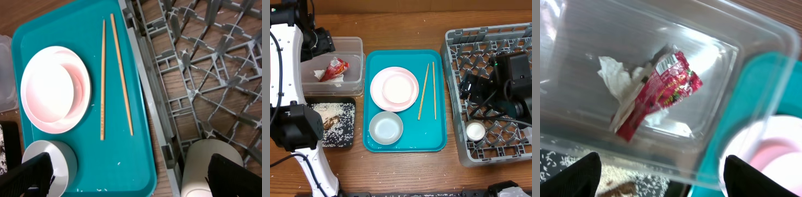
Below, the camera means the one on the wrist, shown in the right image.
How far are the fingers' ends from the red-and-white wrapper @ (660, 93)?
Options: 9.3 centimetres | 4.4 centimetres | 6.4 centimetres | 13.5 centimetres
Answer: 13.5 centimetres
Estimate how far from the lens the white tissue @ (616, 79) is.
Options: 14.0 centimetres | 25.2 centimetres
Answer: 25.2 centimetres
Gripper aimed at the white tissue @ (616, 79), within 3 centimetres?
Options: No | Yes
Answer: No
